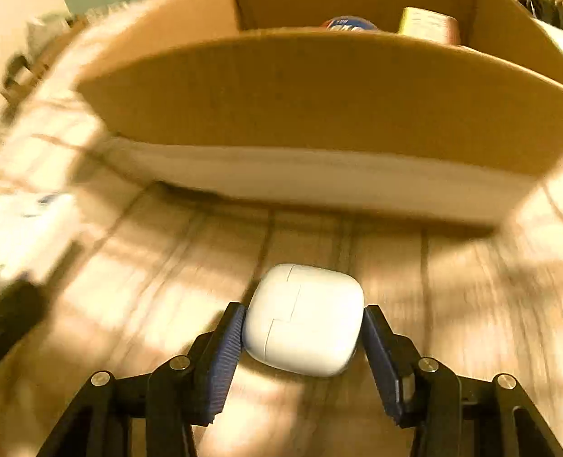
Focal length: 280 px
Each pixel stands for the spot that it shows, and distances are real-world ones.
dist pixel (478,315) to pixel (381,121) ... 8.5 cm
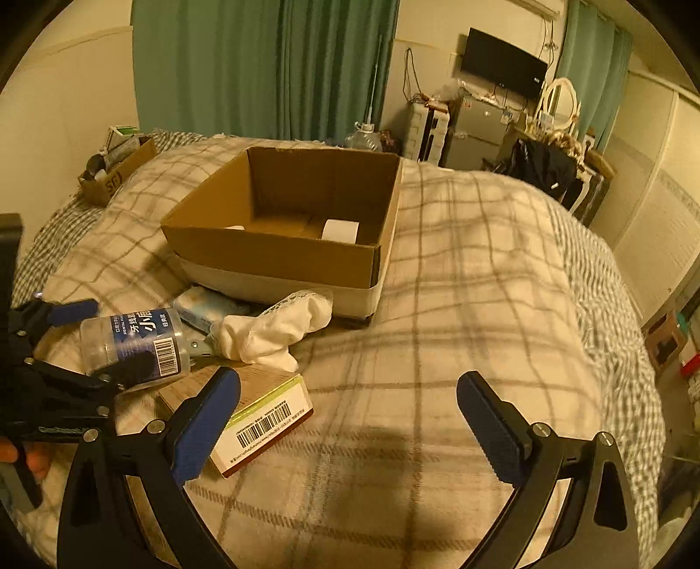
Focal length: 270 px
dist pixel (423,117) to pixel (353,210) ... 167.9 cm
